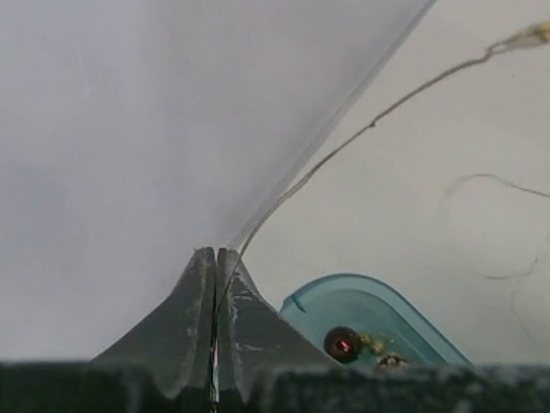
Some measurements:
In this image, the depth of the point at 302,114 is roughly 68.5 cm.
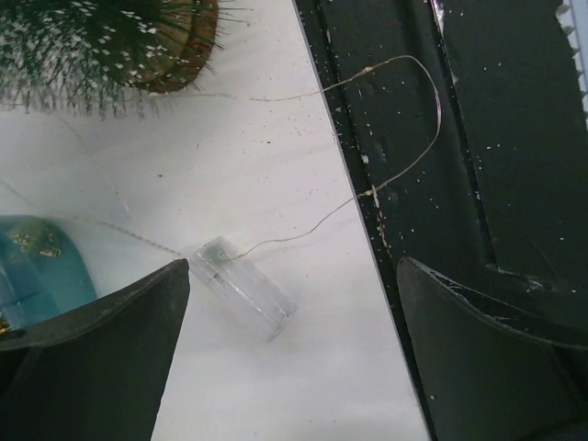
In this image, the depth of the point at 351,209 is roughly 23.6 cm.
